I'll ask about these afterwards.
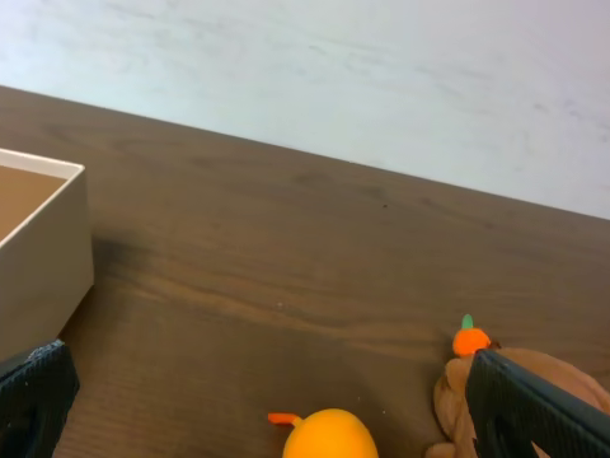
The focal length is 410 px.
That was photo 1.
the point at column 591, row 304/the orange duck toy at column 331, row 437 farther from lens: the point at column 591, row 304
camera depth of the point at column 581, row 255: 0.52 m
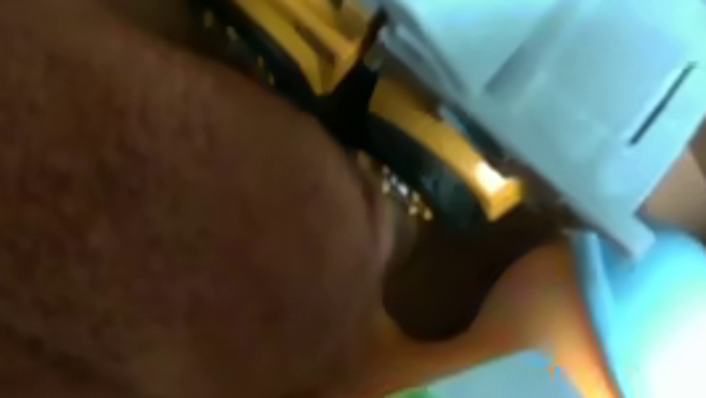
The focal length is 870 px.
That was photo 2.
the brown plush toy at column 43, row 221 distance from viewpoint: 0.11 m
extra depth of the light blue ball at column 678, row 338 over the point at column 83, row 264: 0.04 m
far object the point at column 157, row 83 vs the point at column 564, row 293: the point at column 564, row 293
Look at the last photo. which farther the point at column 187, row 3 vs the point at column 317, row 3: the point at column 187, row 3
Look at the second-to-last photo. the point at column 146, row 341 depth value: 0.27 m
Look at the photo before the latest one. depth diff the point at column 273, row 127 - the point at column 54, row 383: 0.50 m
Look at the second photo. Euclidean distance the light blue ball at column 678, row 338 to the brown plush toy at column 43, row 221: 0.11 m
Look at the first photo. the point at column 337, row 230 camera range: 0.44 m
